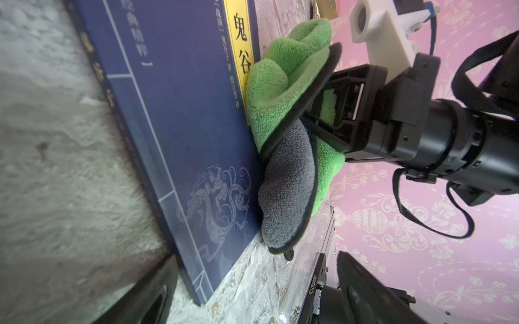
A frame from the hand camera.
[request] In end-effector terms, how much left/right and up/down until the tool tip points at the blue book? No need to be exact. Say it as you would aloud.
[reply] Left by four centimetres / up by nine centimetres
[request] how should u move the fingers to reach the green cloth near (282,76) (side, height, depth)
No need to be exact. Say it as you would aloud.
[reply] Right by two centimetres / up by eight centimetres / forward by ten centimetres
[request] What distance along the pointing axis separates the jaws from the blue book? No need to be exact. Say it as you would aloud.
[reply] Five centimetres
